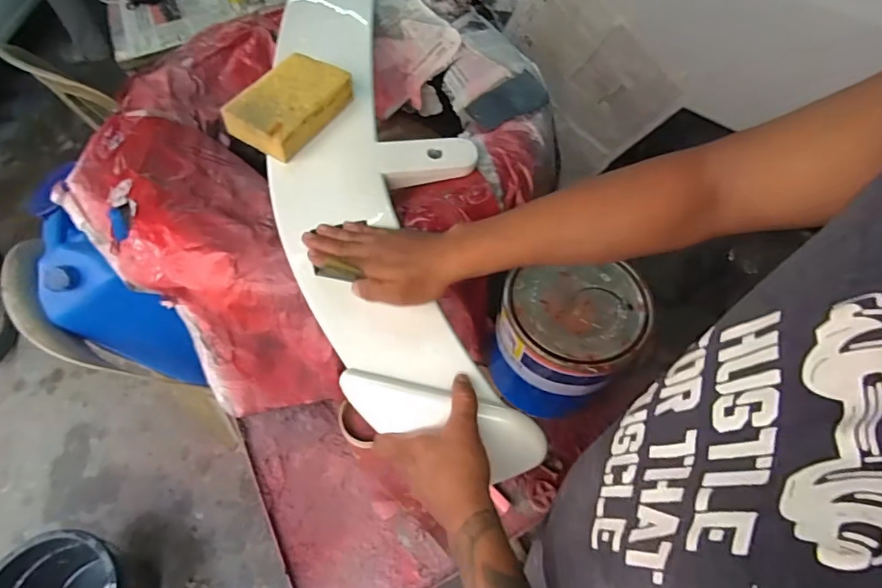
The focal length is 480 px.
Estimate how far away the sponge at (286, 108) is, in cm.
65.0
